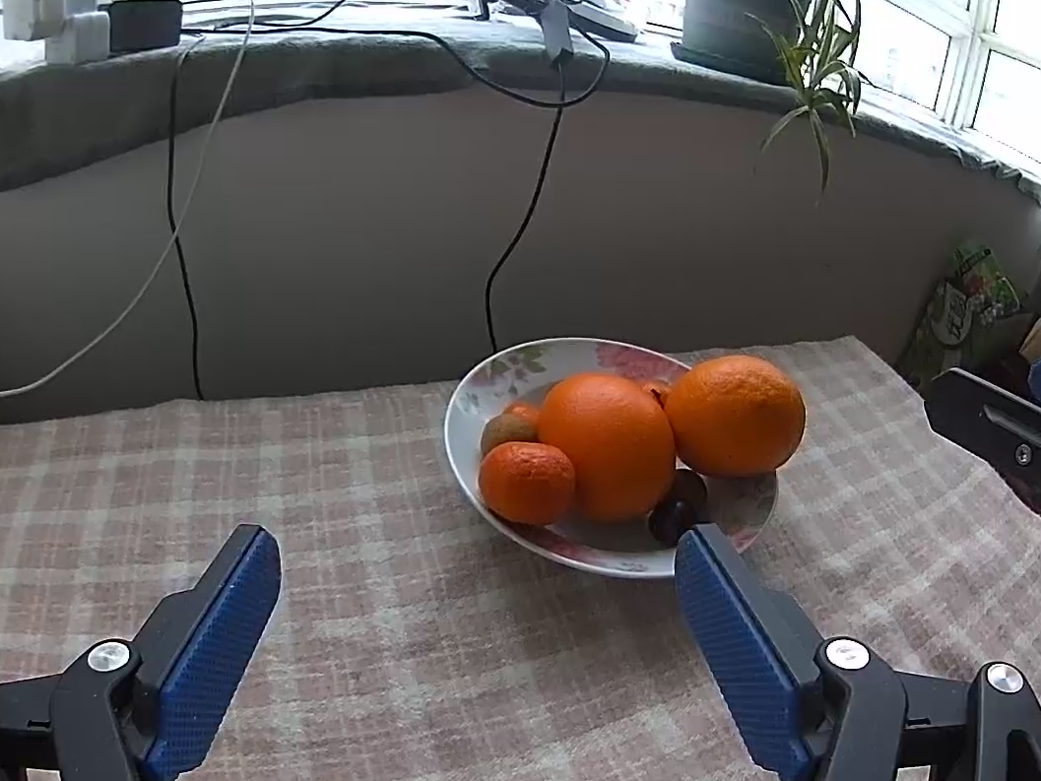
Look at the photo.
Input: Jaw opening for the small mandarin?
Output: Around 41 mm across.
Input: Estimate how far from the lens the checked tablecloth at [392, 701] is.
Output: Maybe 214 mm.
